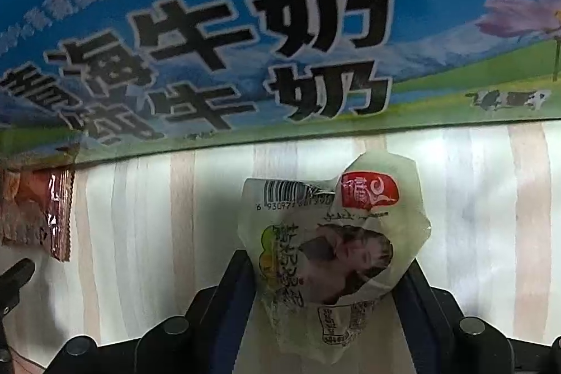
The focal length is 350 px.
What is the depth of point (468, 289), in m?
0.113
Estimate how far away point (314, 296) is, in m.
0.102
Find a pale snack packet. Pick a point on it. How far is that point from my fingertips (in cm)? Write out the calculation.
Where the fingertips would meet: pixel (325, 263), depth ≈ 12.9 cm
Pale snack packet: pixel (329, 249), depth ≈ 9.9 cm
Forward = object depth - fingertip depth = 9.9 - 12.9 = -3.0 cm
Right of the fingertips ≈ 0.1 cm
Down from the fingertips ≈ -1.3 cm
Straight-line distance = sqrt(forward^2 + right^2 + down^2) = sqrt((-3.0)^2 + 0.1^2 + (-1.3)^2) = 3.3 cm
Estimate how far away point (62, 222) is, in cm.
15.0
